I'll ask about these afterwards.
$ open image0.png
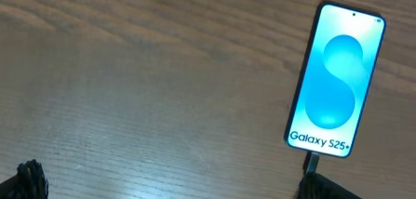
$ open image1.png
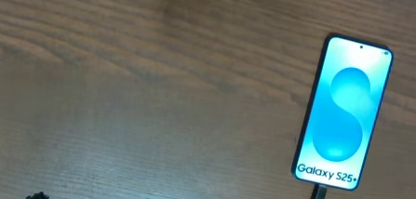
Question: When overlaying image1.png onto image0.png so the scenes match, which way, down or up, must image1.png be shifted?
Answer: Up.

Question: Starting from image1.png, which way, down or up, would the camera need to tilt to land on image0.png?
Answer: Down.

